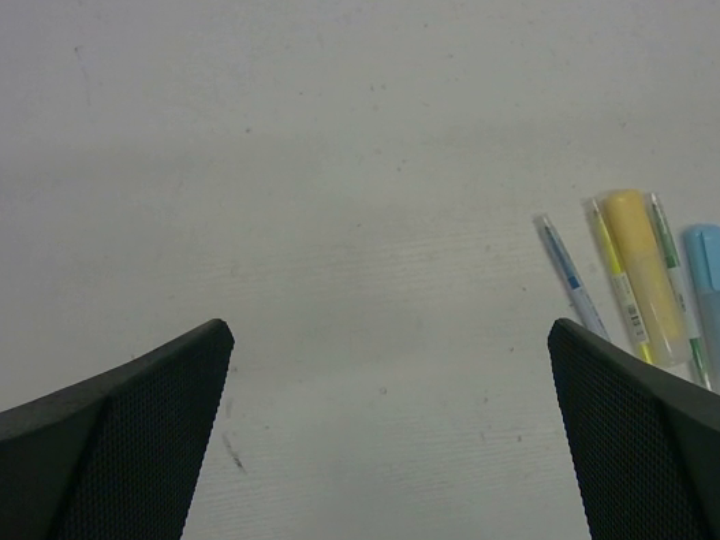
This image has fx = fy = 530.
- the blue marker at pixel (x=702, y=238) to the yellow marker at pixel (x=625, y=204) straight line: 5.9cm
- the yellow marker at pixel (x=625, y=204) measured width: 2.3cm
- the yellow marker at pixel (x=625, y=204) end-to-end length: 11.9cm
